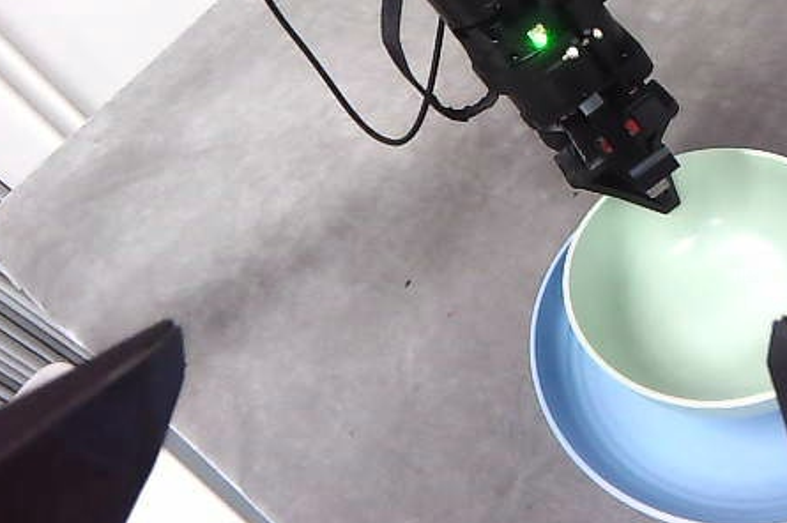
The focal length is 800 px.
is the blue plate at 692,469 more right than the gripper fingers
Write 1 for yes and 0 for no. 1
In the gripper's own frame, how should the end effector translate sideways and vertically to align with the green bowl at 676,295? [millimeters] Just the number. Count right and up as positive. [+105, -149]
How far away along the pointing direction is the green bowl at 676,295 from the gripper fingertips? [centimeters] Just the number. 25.9
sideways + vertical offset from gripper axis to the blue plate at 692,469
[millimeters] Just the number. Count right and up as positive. [+98, -195]
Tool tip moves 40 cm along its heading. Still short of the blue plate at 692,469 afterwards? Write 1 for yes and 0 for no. 0
